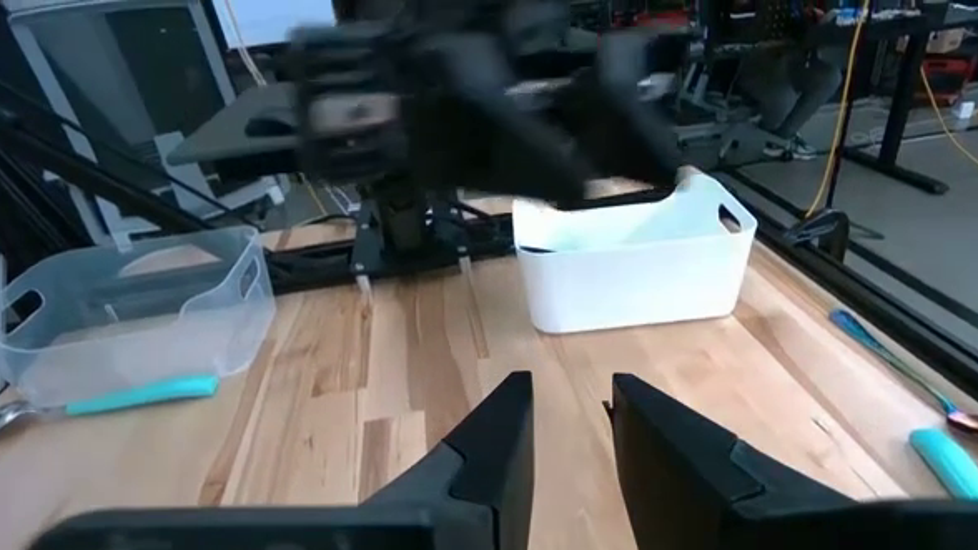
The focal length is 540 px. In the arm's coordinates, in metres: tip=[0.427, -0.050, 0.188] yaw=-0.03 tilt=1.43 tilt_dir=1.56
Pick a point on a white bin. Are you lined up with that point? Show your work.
White bin: at (626, 265)
Where the gripper would land if lowered straight down: below the picture
Gap right in the picture ≈ 0.055 m
Gap up in the picture ≈ 0.298 m
Picture right, in the arm's axes = (cos(yaw), sin(yaw)) = (cos(-0.03), sin(-0.03)) = (1.000, -0.030)
Picture up, in the arm's axes = (-sin(yaw), cos(yaw)) = (0.030, 1.000)
Move = gap right × picture right + gap up × picture up = 0.055 × (1.000, -0.030) + 0.298 × (0.030, 1.000) = (0.064, 0.296) m
New position = tip + move = (0.427, -0.050) + (0.064, 0.296) = (0.491, 0.246) m
Distance to move = √(0.064² + 0.296²) = 0.303 m
Lined up (within 0.02 m)? 0.303 ≥ 0.02, so no
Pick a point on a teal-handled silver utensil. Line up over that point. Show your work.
Teal-handled silver utensil: at (190, 387)
Where the gripper would land if lowered straight down: below the picture
Gap right in the picture ≈ -0.295 m
Gap up in the picture ≈ 0.249 m
Picture right, in the arm's axes = (cos(yaw), sin(yaw)) = (cos(-0.03), sin(-0.03)) = (1.000, -0.030)
Picture up, in the arm's axes = (-sin(yaw), cos(yaw)) = (0.030, 1.000)
Move = gap right × picture right + gap up × picture up = -0.295 × (1.000, -0.030) + 0.249 × (0.030, 1.000) = (-0.288, 0.258) m
New position = tip + move = (0.427, -0.050) + (-0.288, 0.258) = (0.139, 0.208) m
Distance to move = √((-0.288)² + 0.258²) = 0.387 m
Lined up before moving (within 0.02 m)? 0.387 ≥ 0.02, so no
